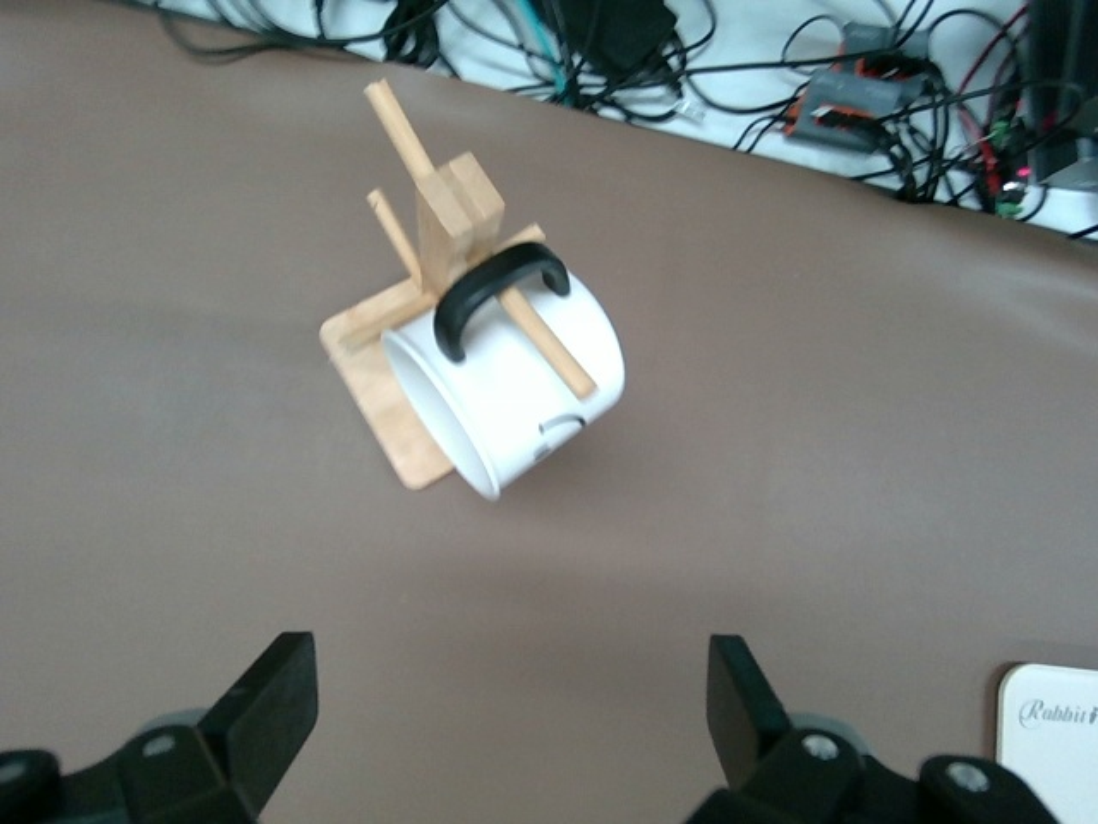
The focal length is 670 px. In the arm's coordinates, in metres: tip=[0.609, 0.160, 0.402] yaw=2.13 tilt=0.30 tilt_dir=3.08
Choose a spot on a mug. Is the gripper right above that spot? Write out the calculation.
Mug: pixel (489, 399)
Where the gripper would land: (460, 568)
Gap right in the image ≈ 0.003 m
Gap up in the image ≈ 0.090 m
Image right, in the arm's axes = (cos(yaw), sin(yaw)) = (cos(2.13), sin(2.13)) = (-0.531, 0.848)
Image up, in the arm's axes = (-sin(yaw), cos(yaw)) = (-0.848, -0.531)
Move = gap right * image right + gap up * image up = 0.003 * (-0.531, 0.848) + 0.090 * (-0.848, -0.531) = (-0.078, -0.045) m
Goal = tip + move = (0.609, 0.160) + (-0.078, -0.045) = (0.531, 0.115) m
Length of the move = sqrt((-0.078)^2 + (-0.045)^2) = 0.090 m
Lined up (within 0.02 m)? 0.090 >= 0.02, so no
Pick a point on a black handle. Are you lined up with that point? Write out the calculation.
Black handle: pixel (527, 258)
Where the gripper would land: (460, 568)
Gap right in the image ≈ 0.016 m
Gap up in the image ≈ 0.142 m
Image right, in the arm's axes = (cos(yaw), sin(yaw)) = (cos(2.13), sin(2.13)) = (-0.531, 0.848)
Image up, in the arm's axes = (-sin(yaw), cos(yaw)) = (-0.848, -0.531)
Move = gap right * image right + gap up * image up = 0.016 * (-0.531, 0.848) + 0.142 * (-0.848, -0.531) = (-0.129, -0.062) m
Goal = tip + move = (0.609, 0.160) + (-0.129, -0.062) = (0.480, 0.098) m
Length of the move = sqrt((-0.129)^2 + (-0.062)^2) = 0.143 m
Lined up (within 0.02 m)? 0.143 >= 0.02, so no
